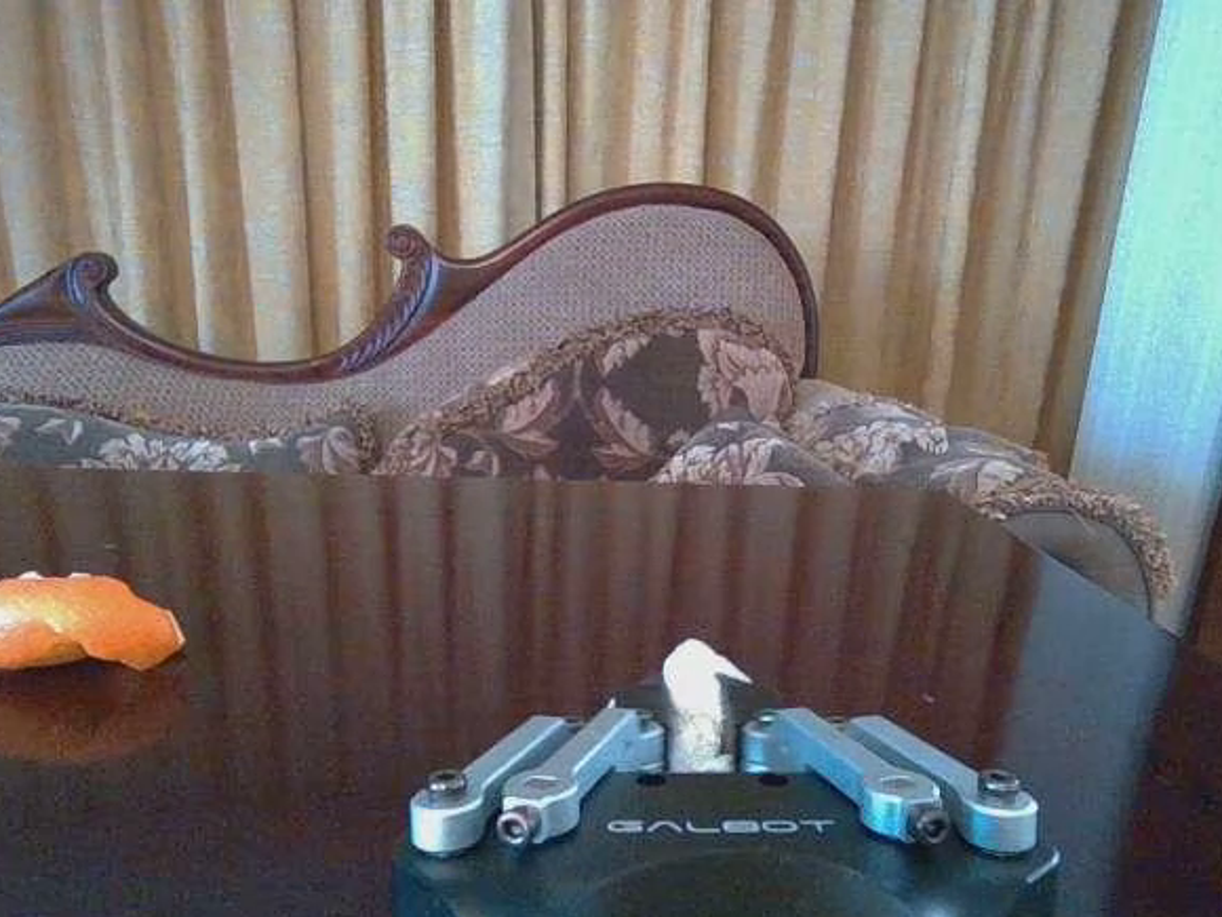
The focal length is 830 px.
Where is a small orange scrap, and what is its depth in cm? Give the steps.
Position in the image: (45, 620)
Endpoints: (85, 655), (86, 573)
Apparent span = sqrt((86 - 85)^2 + (655 - 573)^2) = 82 px
Actual span ≈ 2.5 cm
Depth = focal length * actual span / apparent span = 830 * 2.5 / 82 = 25.3 cm
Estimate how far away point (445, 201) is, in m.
1.978
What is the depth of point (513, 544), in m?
0.388
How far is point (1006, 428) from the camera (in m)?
2.364
